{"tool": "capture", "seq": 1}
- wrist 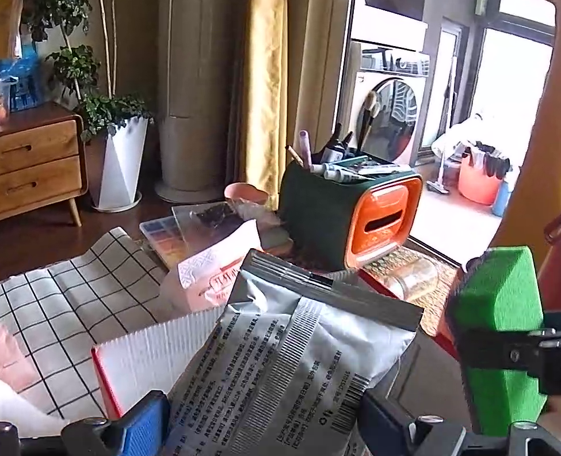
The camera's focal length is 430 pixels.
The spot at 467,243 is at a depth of 7 ft.
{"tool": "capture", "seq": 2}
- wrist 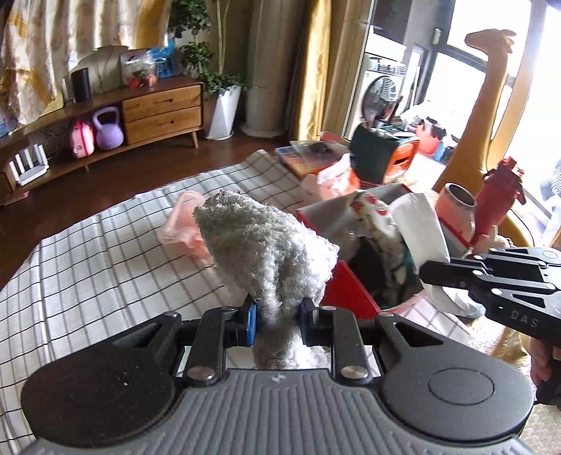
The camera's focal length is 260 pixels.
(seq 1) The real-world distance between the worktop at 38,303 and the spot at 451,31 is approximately 9 ft.
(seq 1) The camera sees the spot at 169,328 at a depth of 1 ft.
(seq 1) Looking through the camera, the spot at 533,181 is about 3 ft away.
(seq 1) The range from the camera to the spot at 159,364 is 1 ft.
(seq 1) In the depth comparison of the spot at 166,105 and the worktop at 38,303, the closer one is the worktop at 38,303.
